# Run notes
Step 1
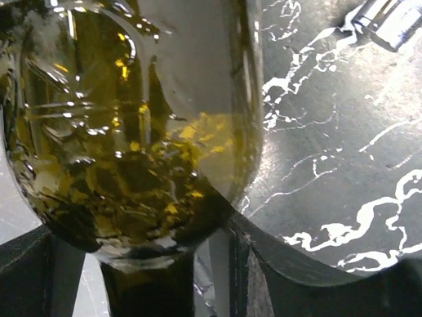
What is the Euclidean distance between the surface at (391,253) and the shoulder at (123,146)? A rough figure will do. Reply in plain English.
Around 314 mm, point to point.

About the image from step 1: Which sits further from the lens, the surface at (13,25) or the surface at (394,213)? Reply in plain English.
The surface at (394,213) is further.

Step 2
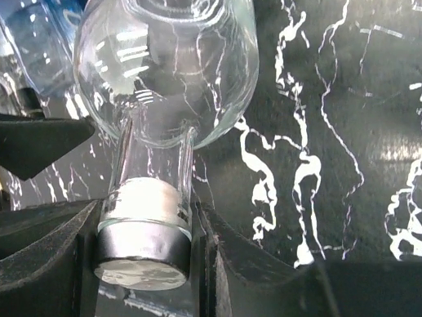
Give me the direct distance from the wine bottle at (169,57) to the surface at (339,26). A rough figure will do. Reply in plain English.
Somewhere around 144 mm.

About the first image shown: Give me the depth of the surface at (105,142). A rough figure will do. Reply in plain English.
Looks like 84 mm.

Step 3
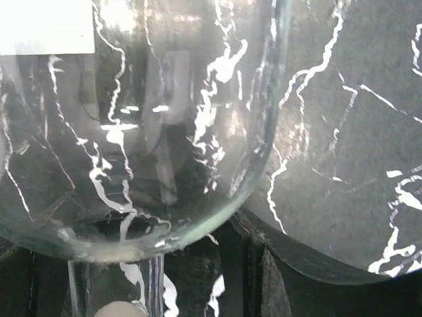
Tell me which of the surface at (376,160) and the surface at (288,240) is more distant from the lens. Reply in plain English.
Probably the surface at (376,160).

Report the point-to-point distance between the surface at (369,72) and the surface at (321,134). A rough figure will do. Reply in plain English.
~31 mm

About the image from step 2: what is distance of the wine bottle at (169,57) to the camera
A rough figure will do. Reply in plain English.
I'd say 148 mm.

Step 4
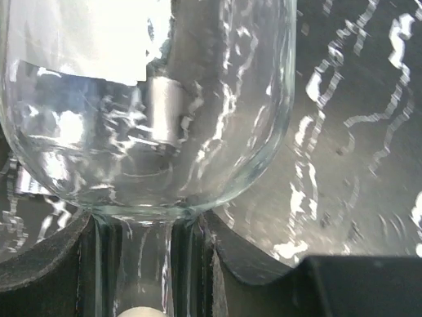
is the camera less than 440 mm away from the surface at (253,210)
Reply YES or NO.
YES

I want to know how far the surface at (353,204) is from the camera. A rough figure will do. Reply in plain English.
282 mm, roughly.

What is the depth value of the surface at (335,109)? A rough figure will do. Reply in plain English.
Around 309 mm.

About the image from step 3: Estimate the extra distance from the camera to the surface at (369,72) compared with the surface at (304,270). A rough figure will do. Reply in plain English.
Around 77 mm, I think.

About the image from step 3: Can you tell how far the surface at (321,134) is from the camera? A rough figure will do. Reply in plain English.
The depth is 159 mm.

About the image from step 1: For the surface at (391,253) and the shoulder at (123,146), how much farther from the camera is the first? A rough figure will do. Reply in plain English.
My estimate is 244 mm.

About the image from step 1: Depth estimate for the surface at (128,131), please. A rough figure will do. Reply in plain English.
Its depth is about 84 mm.

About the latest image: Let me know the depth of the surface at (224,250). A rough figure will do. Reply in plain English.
It's about 91 mm away.

